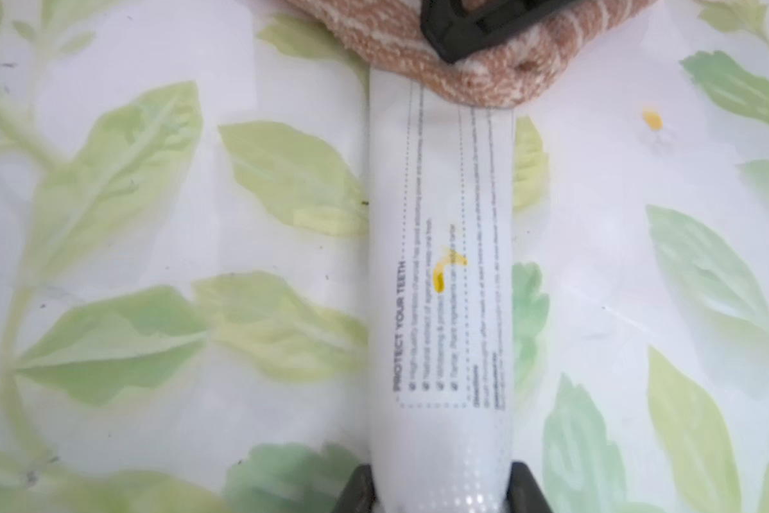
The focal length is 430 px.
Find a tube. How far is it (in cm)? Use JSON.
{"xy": [442, 146], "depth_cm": 12.3}
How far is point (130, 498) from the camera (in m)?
0.088
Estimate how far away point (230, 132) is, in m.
0.118
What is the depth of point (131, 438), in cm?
9.2
